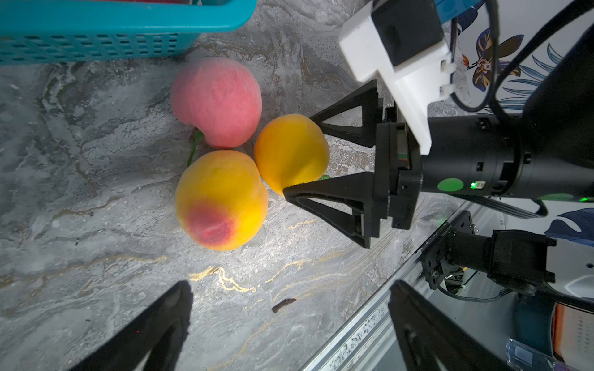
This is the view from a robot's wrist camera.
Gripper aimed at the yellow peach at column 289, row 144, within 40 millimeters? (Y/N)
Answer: Y.
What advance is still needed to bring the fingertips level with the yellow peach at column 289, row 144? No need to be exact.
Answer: Approx. 118 millimeters.
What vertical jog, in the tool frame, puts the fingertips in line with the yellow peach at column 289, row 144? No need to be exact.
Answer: 27 millimeters up.
